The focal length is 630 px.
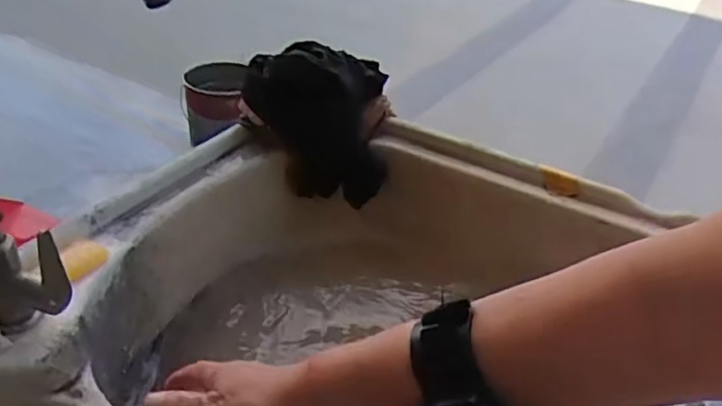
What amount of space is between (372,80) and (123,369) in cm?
45.8

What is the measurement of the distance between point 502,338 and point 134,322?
450 millimetres

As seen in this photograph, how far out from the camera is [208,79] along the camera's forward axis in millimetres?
2513

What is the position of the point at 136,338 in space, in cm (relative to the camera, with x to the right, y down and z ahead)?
(-23.3, 14.0, 65.9)

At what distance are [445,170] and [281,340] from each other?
287 mm

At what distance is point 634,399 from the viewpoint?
31.6 centimetres

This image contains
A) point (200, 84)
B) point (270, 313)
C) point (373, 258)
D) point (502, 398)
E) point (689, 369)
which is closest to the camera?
point (689, 369)

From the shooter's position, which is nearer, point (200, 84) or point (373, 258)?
point (373, 258)

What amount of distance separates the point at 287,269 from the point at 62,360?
35.7 centimetres

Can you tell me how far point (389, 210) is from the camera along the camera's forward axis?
32.20 inches

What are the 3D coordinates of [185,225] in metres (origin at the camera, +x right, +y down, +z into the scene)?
(-0.202, 0.026, 0.734)

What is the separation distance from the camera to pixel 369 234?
837 mm

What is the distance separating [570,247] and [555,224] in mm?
31

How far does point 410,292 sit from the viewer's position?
0.779 metres

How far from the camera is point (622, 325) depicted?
0.298 meters

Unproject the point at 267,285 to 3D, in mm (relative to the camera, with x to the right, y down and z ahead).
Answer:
(-123, 108, 829)

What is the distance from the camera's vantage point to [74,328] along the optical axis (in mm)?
536

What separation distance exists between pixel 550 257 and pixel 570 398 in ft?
1.430

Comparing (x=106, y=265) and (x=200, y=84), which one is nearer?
(x=106, y=265)

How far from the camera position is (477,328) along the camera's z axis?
1.124 ft

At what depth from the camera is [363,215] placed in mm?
831

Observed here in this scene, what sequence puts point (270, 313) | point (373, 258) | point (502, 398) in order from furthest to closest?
point (373, 258), point (270, 313), point (502, 398)

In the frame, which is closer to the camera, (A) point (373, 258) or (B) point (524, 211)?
(B) point (524, 211)
